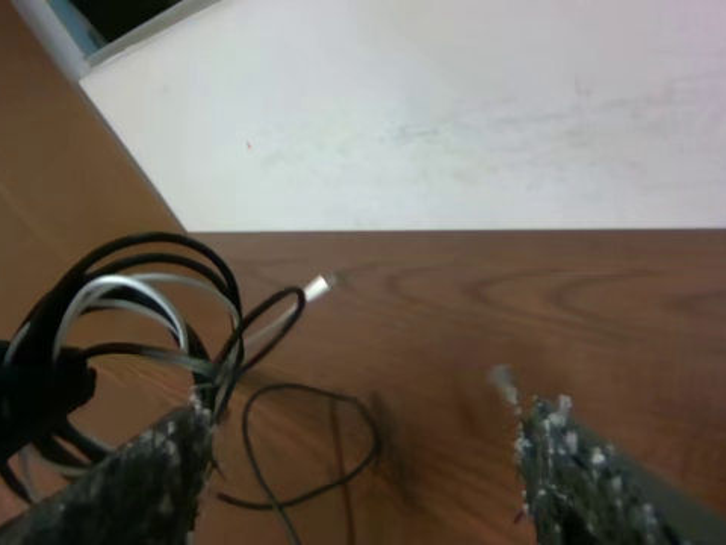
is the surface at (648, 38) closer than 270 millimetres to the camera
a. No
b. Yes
a
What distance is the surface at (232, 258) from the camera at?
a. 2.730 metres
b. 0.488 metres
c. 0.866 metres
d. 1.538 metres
c
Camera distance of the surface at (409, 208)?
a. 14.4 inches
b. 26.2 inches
b
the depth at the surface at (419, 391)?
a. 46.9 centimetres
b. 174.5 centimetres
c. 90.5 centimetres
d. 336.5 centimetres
a
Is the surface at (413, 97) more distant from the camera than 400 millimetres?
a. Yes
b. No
a
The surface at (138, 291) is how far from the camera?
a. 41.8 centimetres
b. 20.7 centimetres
b
